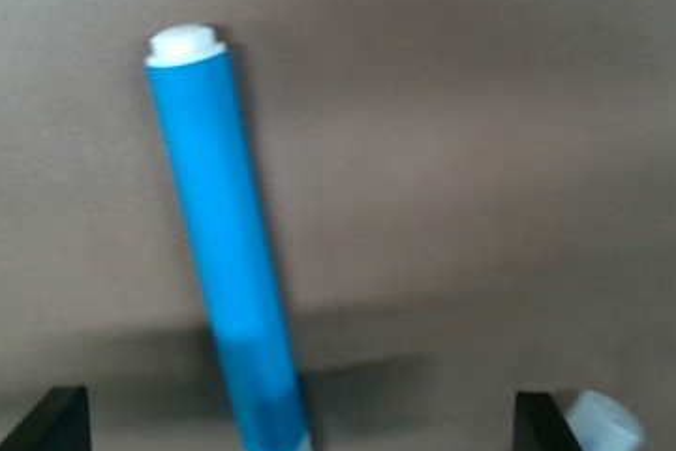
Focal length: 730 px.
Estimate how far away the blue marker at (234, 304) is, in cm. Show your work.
True size ≈ 1.6 cm
Edges: (207, 311), (280, 294)
Apparent size = √((280 − 207)² + (311 − 294)²) = 75 px
Depth = focal length × true size ÷ apparent size = 730 × 1.6 ÷ 75 = 15.6 cm
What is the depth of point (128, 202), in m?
0.158
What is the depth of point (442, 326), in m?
0.169
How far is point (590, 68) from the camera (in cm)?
15.3
